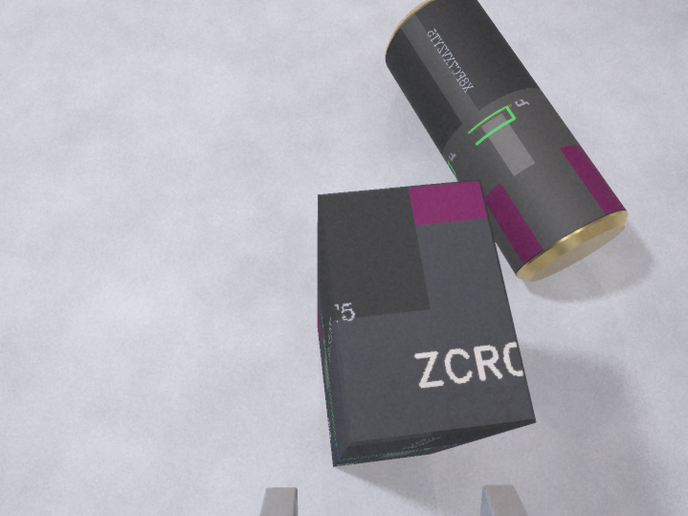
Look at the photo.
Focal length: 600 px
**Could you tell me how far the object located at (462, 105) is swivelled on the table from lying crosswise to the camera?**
64°.

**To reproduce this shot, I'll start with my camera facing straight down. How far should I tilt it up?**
21°.

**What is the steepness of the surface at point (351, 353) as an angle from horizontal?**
0°.

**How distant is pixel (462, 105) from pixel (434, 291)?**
5.8 inches.

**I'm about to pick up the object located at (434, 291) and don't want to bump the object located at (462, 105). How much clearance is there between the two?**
1.8 inches.

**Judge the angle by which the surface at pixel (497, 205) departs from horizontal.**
68°.

